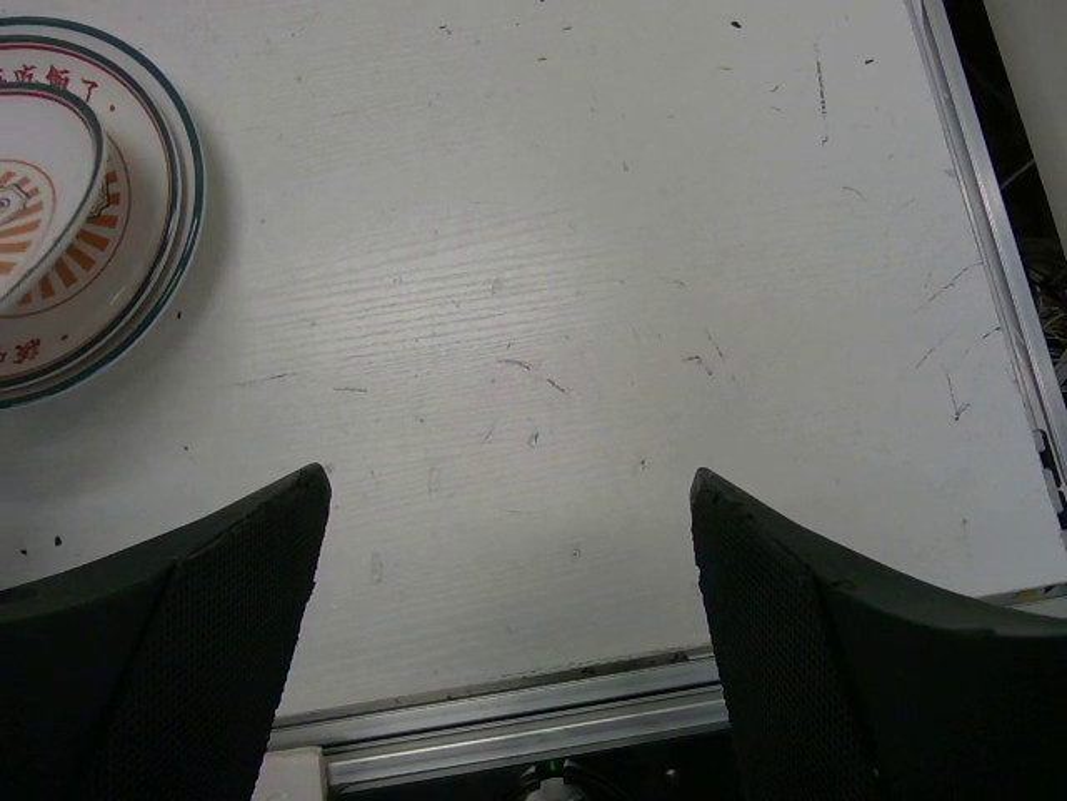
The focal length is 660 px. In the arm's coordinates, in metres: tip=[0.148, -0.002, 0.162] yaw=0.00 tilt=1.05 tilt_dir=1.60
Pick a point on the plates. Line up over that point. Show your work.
Plates: pixel (75, 217)
Where the gripper would land: (535, 501)
Gap right in the image: about -0.195 m
Gap up in the image: about 0.116 m
Image right, in the arm's axes = (cos(yaw), sin(yaw)) = (cos(0.00), sin(0.00)) = (1.000, 0.000)
Image up, in the arm's axes = (-sin(yaw), cos(yaw)) = (0.000, 1.000)
Move = gap right * image right + gap up * image up = -0.195 * (1.000, 0.000) + 0.116 * (0.000, 1.000) = (-0.195, 0.116) m
Target = tip + move = (0.148, -0.002) + (-0.195, 0.116) = (-0.047, 0.114) m
Distance to move = sqrt((-0.195)^2 + 0.116^2) = 0.227 m
Lined up before moving (within 0.02 m)? 0.227 >= 0.02, so no
